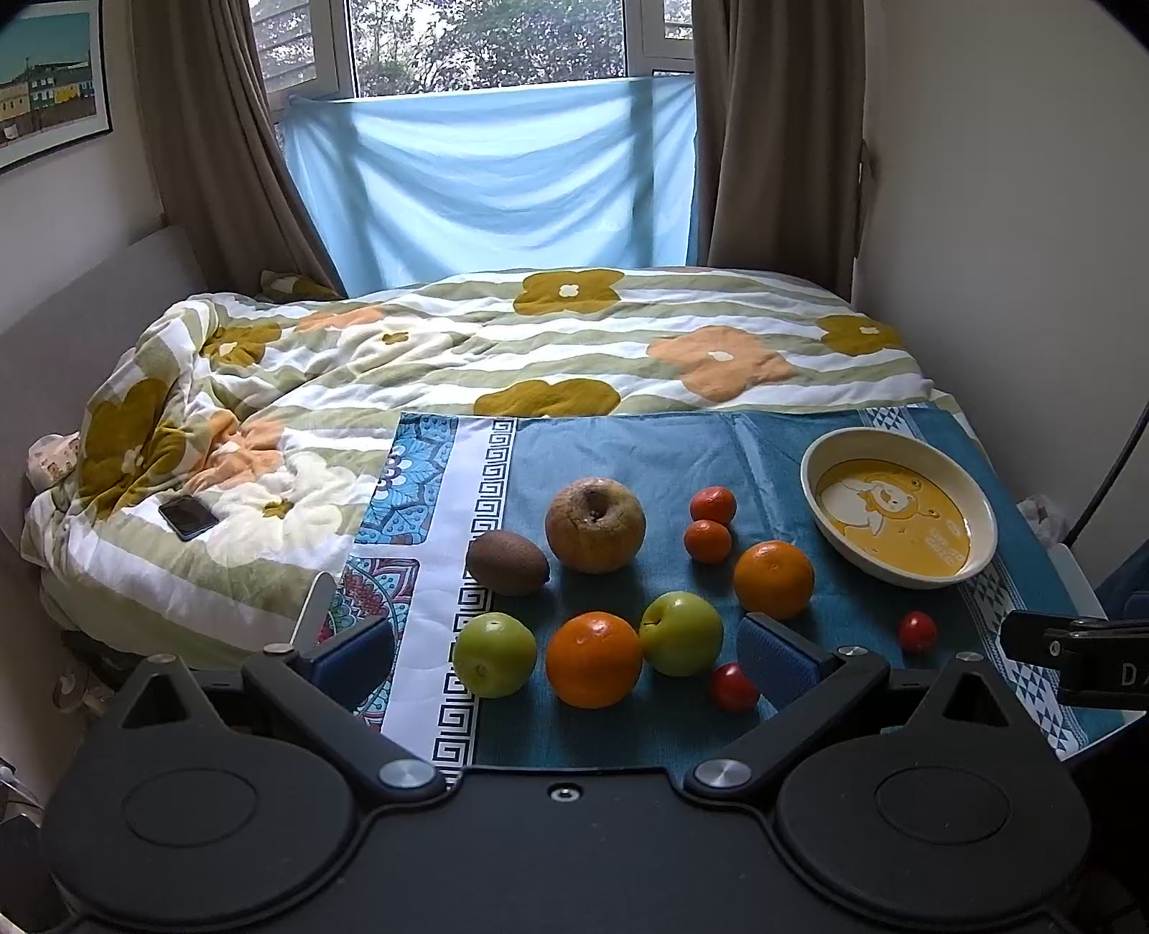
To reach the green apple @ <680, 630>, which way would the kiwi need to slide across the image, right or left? Right
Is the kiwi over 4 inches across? No
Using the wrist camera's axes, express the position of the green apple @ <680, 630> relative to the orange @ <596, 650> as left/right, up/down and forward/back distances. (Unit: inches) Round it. Right by 2 inches, up by 0 inches and forward by 1 inch
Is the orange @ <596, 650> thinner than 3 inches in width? Yes
